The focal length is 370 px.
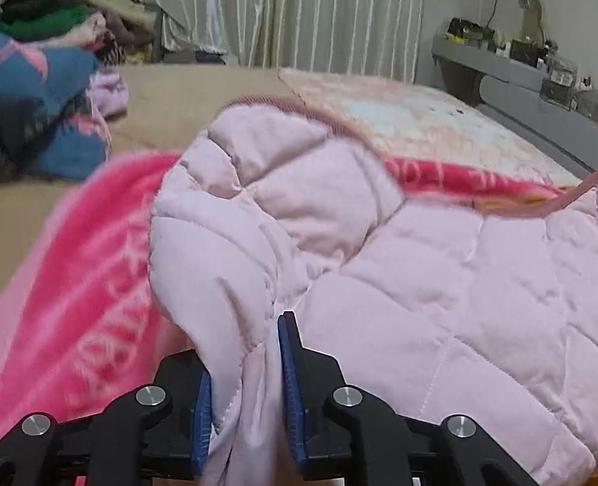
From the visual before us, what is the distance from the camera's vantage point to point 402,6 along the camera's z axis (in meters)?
2.256

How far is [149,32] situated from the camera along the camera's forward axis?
1.849m

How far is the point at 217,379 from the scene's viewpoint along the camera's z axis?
87 mm

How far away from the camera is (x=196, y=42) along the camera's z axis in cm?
222.3

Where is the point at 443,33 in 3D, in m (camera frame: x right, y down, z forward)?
(1.196, -1.615, 2.454)

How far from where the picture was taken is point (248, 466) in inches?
3.16

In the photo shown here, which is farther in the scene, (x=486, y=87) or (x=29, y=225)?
(x=486, y=87)

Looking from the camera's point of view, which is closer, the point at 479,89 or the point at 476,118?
the point at 476,118

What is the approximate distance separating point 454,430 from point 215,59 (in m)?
2.429

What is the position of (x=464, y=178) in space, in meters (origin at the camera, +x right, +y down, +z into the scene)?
(0.279, -0.105, 0.576)

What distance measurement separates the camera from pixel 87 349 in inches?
9.65

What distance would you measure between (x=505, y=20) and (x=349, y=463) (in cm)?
313.5

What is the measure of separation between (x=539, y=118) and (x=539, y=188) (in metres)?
1.407

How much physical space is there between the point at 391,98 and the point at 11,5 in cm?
189.0

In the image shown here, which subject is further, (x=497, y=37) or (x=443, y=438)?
(x=497, y=37)

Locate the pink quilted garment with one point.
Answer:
[460,286]

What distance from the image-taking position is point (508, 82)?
180.2 cm

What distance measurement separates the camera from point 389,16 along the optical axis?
230.6 cm
